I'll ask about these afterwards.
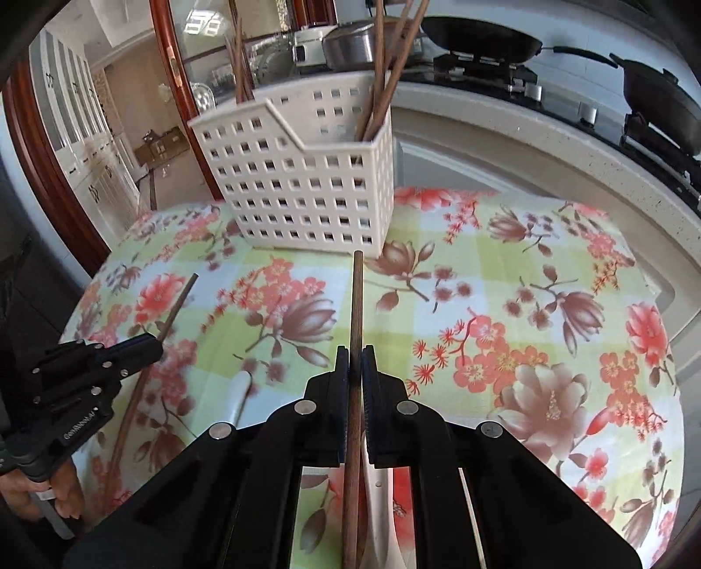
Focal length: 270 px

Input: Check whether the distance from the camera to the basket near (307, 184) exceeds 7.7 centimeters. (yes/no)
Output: Yes
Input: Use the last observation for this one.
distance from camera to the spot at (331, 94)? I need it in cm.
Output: 18.8 centimeters
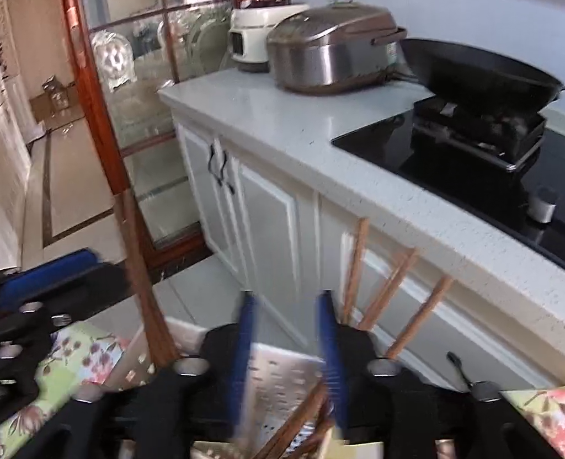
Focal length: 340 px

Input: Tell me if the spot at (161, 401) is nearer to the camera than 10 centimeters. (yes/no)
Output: Yes
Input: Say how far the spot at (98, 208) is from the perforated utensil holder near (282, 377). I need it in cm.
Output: 216.5 centimeters
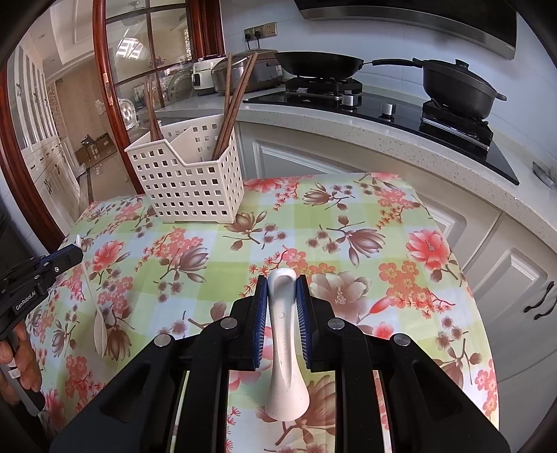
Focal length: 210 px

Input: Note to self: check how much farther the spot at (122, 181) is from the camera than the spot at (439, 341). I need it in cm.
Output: 203.3 centimeters
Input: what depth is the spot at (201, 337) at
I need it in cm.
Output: 6.8 centimeters
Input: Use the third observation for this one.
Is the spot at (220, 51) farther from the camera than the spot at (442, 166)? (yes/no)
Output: Yes
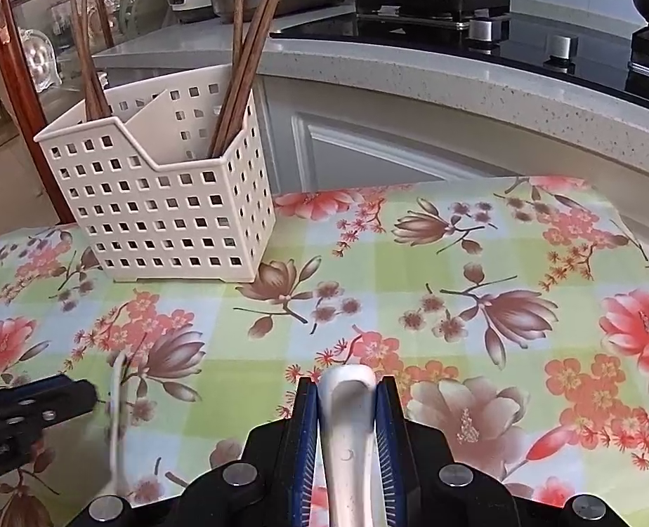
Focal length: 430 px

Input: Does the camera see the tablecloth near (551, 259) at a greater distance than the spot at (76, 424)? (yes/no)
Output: Yes
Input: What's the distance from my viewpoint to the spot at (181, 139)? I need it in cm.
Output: 32.7 centimeters
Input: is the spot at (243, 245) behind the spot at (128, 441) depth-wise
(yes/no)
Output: Yes
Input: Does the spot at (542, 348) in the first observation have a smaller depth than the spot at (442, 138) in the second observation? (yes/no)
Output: Yes
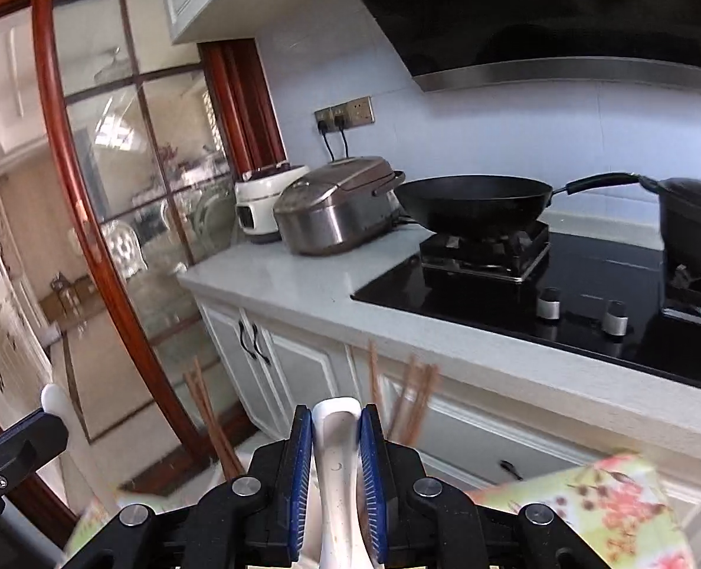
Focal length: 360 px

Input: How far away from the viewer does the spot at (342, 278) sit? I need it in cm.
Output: 76.7 centimeters
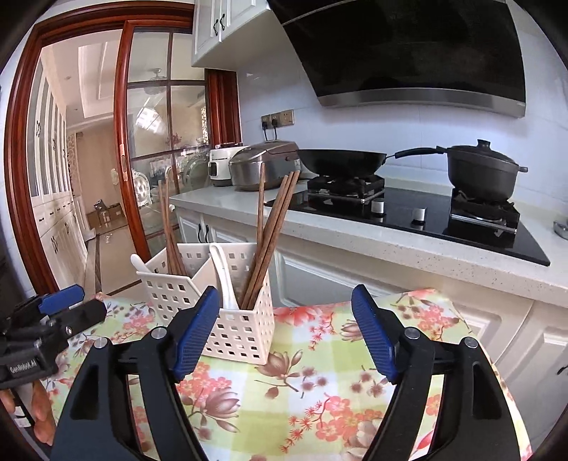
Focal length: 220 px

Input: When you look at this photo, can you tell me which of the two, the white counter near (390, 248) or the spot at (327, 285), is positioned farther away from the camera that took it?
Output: The spot at (327, 285)
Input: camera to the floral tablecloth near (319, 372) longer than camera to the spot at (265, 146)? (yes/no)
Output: No
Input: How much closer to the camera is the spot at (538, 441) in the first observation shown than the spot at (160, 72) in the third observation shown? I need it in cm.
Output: 83.3 centimeters
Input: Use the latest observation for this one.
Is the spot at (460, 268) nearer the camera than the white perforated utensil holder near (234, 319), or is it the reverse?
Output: The white perforated utensil holder near (234, 319)
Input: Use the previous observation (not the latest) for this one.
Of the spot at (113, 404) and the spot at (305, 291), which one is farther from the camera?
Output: The spot at (113, 404)
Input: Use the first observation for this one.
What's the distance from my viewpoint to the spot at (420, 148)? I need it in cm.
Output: 46.3 centimeters
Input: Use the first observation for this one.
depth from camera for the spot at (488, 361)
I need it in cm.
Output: 16.3 centimeters
